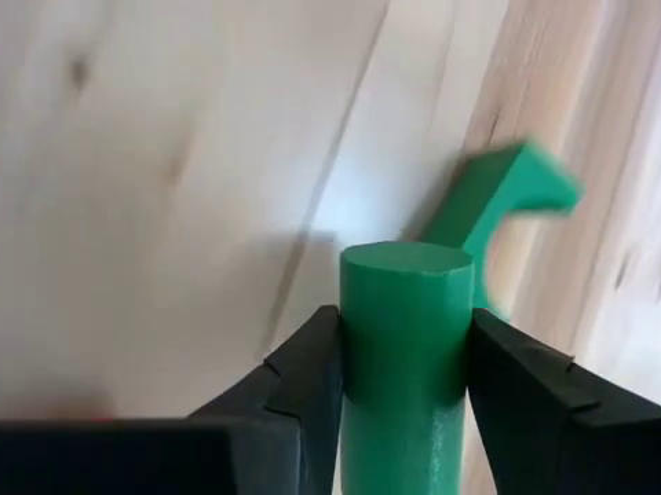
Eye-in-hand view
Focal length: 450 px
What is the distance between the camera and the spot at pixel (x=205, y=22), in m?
0.138 metres from the camera.

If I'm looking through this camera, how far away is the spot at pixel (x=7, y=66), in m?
Maybe 0.126 metres.

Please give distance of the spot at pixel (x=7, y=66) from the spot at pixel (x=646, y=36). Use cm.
Somewhere around 23.7 centimetres.

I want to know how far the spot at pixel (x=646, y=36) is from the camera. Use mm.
The camera is 184 millimetres from the spot at pixel (x=646, y=36).

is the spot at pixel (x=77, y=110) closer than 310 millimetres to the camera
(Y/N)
Y

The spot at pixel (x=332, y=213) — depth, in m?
Roughly 0.151 metres from the viewpoint.

